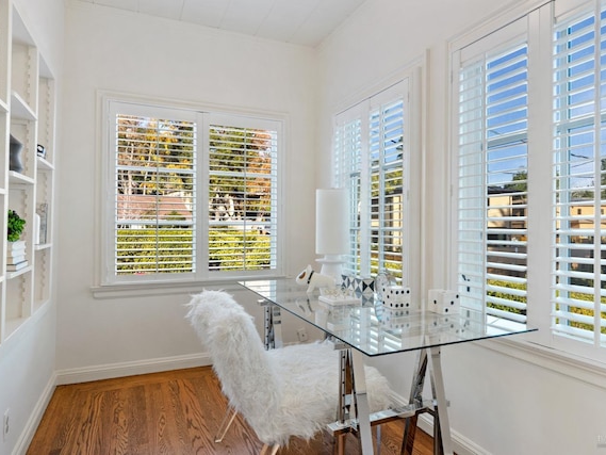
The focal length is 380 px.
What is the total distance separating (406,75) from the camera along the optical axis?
2.38 meters

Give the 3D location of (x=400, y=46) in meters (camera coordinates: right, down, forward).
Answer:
(0.63, -1.16, 2.47)

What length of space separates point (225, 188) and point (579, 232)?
257 centimetres

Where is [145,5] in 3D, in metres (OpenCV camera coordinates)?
(-1.22, -1.72, 2.94)

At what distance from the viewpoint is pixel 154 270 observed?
3.11 m

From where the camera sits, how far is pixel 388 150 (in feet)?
8.44

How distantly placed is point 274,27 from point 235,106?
2.40ft

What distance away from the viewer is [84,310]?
2.91 meters

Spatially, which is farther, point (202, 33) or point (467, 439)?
point (202, 33)

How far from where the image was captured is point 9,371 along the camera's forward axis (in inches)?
67.9

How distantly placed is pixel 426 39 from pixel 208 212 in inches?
82.1

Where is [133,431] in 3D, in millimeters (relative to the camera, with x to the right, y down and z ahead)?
(-993, 1192, 2219)

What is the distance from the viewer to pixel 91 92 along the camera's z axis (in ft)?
9.59

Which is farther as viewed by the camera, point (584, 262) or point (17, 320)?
point (17, 320)

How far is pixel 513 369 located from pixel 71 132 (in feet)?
10.6

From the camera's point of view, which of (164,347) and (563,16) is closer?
(563,16)

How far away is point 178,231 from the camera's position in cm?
318

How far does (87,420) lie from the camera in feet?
7.64

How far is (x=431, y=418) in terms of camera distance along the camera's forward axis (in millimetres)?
2188

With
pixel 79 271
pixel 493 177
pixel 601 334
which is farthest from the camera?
pixel 79 271

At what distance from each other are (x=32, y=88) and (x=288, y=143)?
2.03 m

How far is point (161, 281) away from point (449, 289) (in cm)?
221

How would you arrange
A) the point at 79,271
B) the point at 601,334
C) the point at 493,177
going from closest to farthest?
the point at 601,334, the point at 493,177, the point at 79,271
